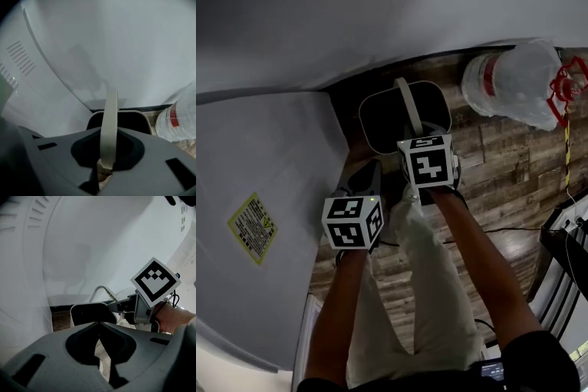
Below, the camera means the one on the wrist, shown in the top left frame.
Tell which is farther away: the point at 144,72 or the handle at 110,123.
Farther: the point at 144,72
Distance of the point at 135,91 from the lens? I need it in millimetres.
Estimated at 247 millimetres.
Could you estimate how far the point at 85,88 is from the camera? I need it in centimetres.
About 28.2 centimetres from the camera.
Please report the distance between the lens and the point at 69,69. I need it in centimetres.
20.2 centimetres or so.
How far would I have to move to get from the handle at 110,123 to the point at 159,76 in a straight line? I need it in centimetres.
Approximately 26.6 centimetres.
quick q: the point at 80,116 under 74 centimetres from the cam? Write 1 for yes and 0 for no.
1
